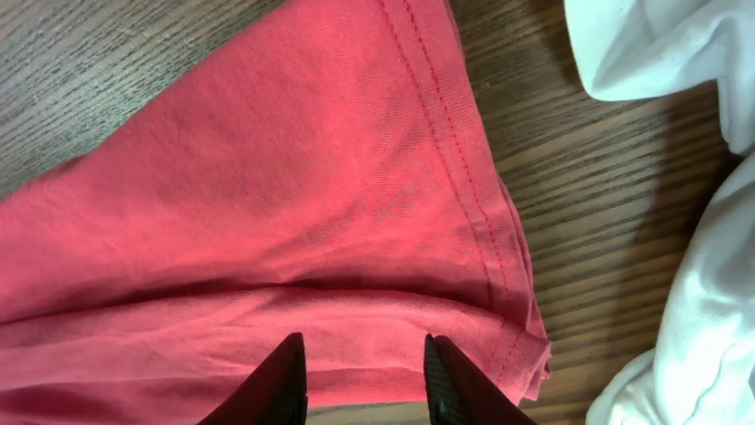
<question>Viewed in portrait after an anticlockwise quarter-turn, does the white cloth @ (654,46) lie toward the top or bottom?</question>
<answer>top</answer>
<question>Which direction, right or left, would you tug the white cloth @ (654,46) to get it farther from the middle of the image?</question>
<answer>right</answer>
